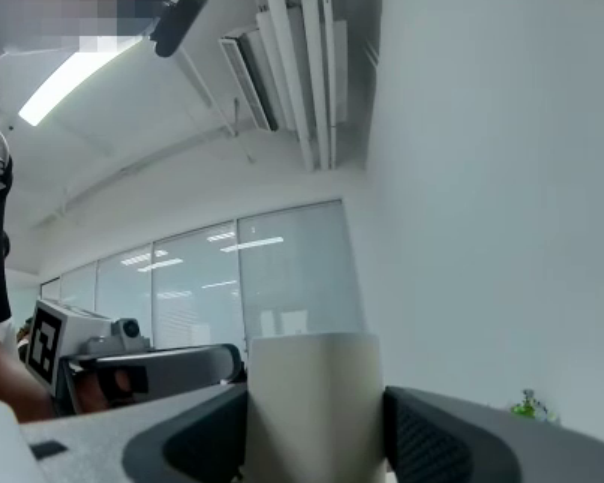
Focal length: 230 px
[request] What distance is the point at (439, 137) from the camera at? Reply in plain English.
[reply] I'd estimate 80cm.
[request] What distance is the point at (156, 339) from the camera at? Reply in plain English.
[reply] I'd estimate 199cm.
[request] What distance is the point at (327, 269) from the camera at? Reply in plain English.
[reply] I'd estimate 191cm.
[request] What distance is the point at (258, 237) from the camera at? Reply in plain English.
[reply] I'd estimate 211cm.
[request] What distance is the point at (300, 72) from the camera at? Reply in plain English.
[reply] I'd estimate 135cm.
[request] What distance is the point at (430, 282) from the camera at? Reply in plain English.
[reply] I'd estimate 105cm.
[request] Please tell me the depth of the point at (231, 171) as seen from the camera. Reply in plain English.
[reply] Maybe 236cm.
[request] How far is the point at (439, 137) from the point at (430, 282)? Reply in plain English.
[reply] Approximately 70cm.
